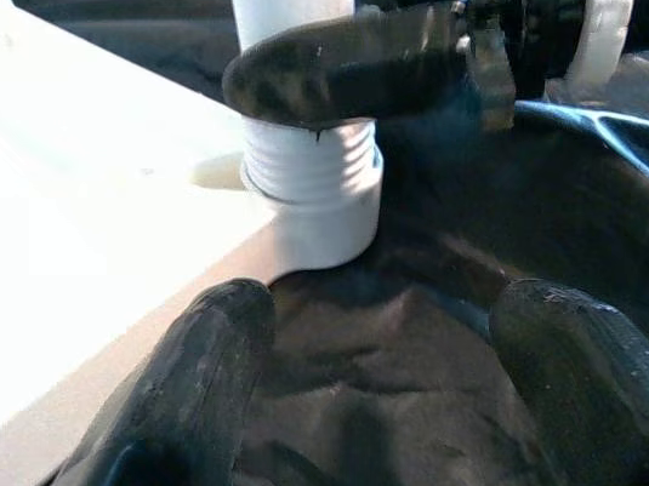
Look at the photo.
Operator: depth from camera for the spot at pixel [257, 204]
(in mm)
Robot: 185 millimetres
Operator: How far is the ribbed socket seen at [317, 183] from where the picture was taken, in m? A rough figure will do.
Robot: 0.17 metres
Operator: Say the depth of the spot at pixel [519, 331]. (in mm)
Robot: 90 millimetres
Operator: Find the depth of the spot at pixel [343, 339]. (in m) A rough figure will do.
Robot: 0.17 metres
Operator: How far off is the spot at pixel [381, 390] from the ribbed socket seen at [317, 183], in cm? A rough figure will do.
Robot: 7 centimetres
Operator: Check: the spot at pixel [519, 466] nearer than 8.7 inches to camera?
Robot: yes
